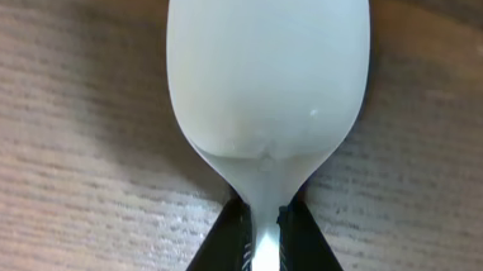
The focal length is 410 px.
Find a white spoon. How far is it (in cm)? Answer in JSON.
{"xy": [270, 13], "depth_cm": 7.6}
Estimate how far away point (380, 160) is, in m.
0.092
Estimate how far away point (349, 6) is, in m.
0.075
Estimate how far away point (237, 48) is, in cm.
7.9
